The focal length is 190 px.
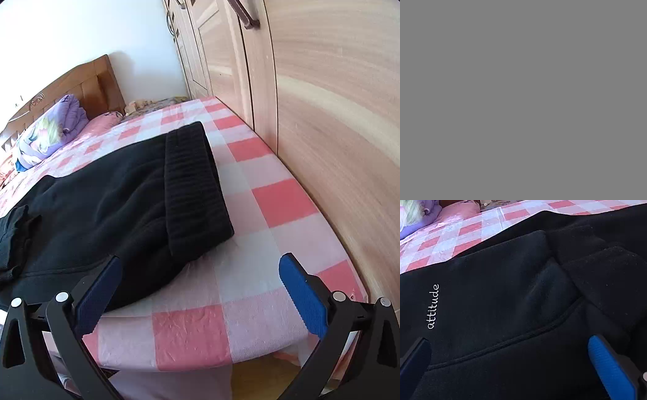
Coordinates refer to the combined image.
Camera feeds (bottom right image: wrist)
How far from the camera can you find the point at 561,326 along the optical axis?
0.132 metres

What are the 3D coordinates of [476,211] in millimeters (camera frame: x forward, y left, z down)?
(1238, 335, -636)

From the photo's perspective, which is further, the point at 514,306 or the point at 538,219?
the point at 538,219

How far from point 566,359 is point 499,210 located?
0.477m

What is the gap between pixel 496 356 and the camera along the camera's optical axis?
0.126m

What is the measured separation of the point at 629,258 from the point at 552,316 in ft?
0.296

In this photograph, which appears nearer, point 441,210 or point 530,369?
point 530,369

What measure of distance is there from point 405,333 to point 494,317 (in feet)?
0.313

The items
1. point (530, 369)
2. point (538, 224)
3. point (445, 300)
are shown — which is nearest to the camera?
point (530, 369)

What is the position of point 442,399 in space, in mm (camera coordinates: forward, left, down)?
(112, 55, 71)

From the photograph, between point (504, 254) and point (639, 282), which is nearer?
point (639, 282)

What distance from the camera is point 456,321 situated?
0.546 ft

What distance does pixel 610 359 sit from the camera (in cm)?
8.3

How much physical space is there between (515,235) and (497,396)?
224mm

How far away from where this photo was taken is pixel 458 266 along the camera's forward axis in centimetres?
21.5

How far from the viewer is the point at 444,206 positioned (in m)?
1.412

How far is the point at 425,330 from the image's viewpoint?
0.166 meters

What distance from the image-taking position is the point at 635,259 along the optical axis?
0.149 meters

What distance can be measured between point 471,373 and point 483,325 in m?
0.047

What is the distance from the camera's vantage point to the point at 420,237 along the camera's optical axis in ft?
1.626

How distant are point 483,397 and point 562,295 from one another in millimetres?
95

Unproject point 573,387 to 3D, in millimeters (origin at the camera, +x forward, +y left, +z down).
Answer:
(102, -31, 52)

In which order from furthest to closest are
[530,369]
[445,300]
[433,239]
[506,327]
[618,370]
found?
[433,239], [445,300], [506,327], [530,369], [618,370]
